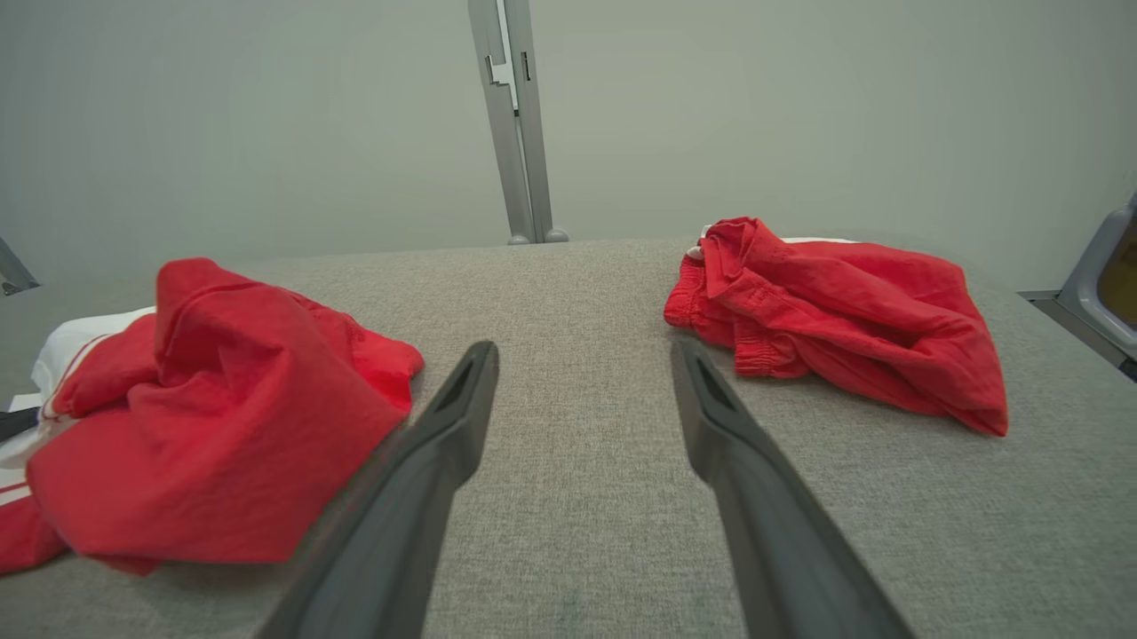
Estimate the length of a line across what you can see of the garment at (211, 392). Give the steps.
Actual size ≈ 10.5 cm
Edges: (209, 562), (213, 262)
Size in the image = √((213 - 209)² + (562 - 262)²) = 300 px
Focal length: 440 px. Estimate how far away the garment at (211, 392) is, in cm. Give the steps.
Depth = focal length × actual size / size in the image = 440 × 10.5 / 300 = 15.4 cm
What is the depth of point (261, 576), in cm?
16.5
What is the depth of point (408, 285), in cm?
33.7
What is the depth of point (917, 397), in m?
0.20
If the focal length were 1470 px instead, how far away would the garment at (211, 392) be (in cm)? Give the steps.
Depth = focal length × actual size / size in the image = 1470 × 10.5 / 300 = 51.5 cm
